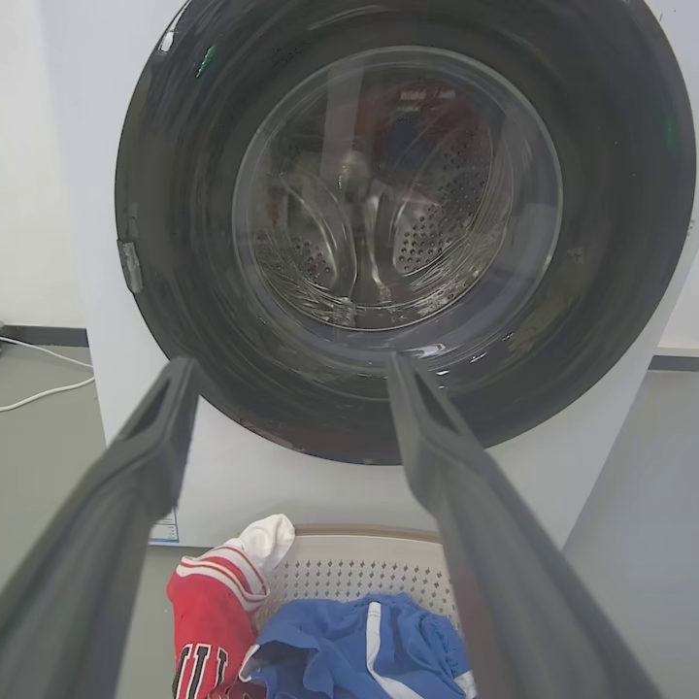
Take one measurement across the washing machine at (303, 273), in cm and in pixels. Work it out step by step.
Actual size ≈ 54.7 cm
Edge pixels: (82, 273), (674, 273)
Size in the image = 674 − 82 = 592 px
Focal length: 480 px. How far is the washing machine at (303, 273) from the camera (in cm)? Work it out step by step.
Distance = focal length × actual size ÷ size in the image = 480 × 54.7 ÷ 592 = 44.4 cm
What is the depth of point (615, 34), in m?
0.34
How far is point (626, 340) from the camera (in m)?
0.45
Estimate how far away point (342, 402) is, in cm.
50.2
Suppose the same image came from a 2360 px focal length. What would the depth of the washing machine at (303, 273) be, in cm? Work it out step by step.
Distance = focal length × actual size ÷ size in the image = 2360 × 54.7 ÷ 592 = 218.1 cm
